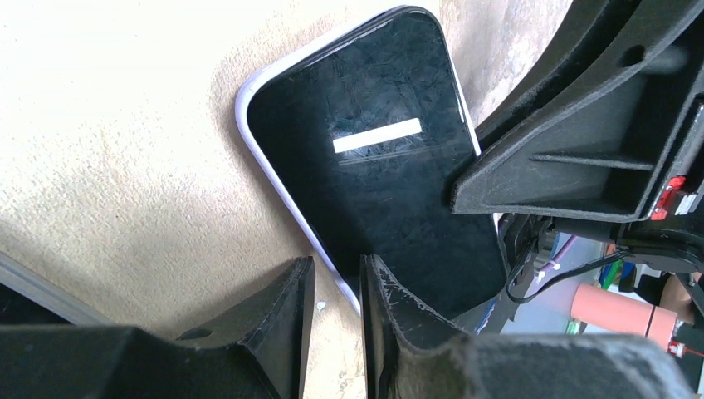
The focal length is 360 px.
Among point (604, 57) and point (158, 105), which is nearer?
point (158, 105)

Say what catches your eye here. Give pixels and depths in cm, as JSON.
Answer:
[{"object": "screen", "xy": [374, 158], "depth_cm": 12.9}]

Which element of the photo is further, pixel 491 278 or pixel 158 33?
pixel 491 278

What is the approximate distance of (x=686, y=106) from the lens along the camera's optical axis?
0.420 ft

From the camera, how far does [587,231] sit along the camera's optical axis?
340 millimetres

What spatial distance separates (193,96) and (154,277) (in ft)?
0.19

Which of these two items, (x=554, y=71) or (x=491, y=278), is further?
(x=491, y=278)

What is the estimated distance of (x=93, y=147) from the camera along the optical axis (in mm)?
91

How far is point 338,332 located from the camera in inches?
7.14

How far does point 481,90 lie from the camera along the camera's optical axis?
0.776 ft

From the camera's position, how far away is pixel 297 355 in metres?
0.11

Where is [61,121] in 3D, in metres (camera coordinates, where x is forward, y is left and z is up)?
(0.085, 0.072, 0.020)

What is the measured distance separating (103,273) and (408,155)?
103 millimetres

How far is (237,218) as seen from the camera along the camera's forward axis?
0.13 meters

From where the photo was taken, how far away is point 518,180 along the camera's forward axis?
0.15m

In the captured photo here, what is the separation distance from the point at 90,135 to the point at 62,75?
15mm

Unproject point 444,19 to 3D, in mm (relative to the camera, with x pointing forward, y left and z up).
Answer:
(189, -46, 98)

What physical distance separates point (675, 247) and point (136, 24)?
0.37 meters
